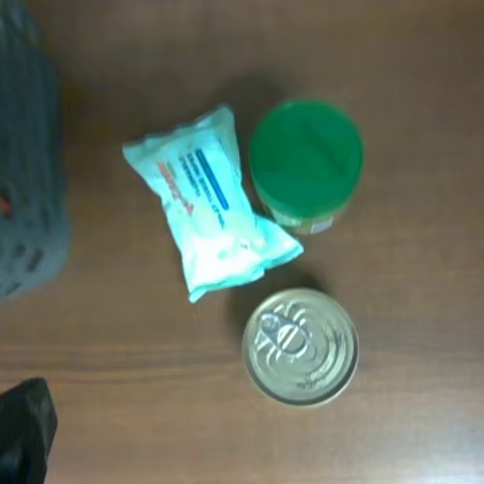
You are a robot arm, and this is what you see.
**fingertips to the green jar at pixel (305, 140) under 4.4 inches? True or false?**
False.

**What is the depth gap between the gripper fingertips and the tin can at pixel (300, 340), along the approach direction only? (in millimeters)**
162 millimeters.

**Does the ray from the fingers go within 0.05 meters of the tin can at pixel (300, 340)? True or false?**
False.

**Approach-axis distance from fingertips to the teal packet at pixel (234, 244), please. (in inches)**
7.9 inches.

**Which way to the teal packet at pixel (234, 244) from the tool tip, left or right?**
Left.

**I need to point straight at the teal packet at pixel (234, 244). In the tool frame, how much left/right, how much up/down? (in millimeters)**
Left: 32 millimeters and down: 56 millimeters.

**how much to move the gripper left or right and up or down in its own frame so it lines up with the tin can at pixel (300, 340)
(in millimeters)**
Right: 12 millimeters and down: 107 millimeters.

